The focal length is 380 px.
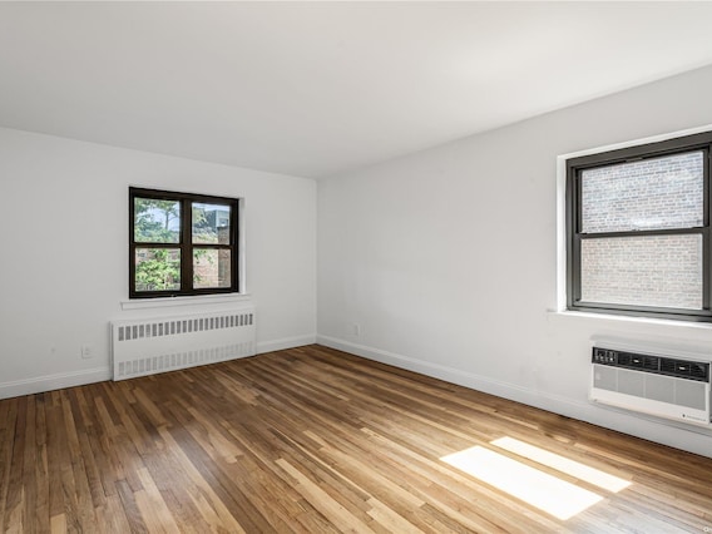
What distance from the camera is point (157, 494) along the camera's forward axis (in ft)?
7.05

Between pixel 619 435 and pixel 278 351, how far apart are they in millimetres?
4064

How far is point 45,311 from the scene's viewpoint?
150 inches

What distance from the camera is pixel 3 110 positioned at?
10.4 feet

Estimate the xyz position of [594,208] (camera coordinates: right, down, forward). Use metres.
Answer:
(2.03, -0.50, 3.28)

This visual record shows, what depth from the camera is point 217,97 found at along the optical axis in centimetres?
296

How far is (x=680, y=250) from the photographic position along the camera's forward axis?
9.29 ft

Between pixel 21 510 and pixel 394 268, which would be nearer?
pixel 21 510

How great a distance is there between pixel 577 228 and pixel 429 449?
88.7 inches

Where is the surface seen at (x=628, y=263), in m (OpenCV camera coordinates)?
(2.18, -0.02, 3.08)

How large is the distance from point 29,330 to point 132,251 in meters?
1.24

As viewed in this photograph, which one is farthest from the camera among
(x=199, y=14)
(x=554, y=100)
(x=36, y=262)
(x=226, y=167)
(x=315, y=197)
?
(x=315, y=197)

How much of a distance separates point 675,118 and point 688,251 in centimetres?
95

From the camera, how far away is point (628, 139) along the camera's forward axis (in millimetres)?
2955

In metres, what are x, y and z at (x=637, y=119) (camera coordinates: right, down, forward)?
(2.12, -1.11, 2.92)

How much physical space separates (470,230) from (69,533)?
3.79m

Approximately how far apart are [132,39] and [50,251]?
2.76 meters

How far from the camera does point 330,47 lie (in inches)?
89.7

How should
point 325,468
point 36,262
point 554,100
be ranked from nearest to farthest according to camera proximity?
point 325,468 → point 554,100 → point 36,262

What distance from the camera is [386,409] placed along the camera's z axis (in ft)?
11.3

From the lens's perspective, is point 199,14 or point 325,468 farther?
point 325,468

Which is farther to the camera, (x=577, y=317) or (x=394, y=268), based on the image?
(x=394, y=268)

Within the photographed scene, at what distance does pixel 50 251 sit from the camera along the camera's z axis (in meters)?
3.84
